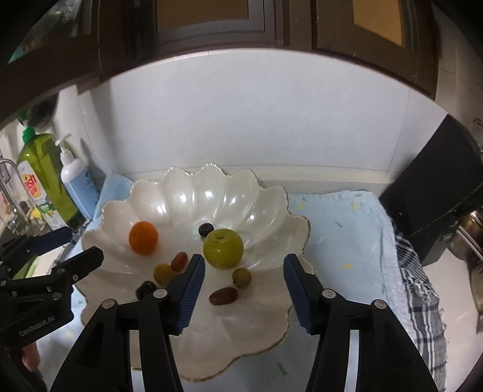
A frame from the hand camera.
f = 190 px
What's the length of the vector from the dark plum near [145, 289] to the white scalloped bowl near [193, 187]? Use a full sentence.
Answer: The direct distance between the dark plum near [145, 289] and the white scalloped bowl near [193, 187] works out to 0.170 metres.
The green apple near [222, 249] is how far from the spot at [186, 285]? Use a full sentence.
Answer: From the spot at [186, 285] to the green apple near [222, 249] it is 0.114 metres.
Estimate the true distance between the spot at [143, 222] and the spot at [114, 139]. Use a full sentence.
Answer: A straight line from the spot at [143, 222] to the spot at [114, 139] would be 0.170 metres long.
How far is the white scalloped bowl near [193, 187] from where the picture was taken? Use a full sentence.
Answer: The range from the camera to the white scalloped bowl near [193, 187] is 0.288 metres.
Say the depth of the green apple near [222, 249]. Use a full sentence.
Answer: Looking through the camera, the green apple near [222, 249] is about 0.199 metres away.
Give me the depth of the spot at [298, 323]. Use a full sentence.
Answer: The distance from the camera to the spot at [298, 323] is 0.171 metres.
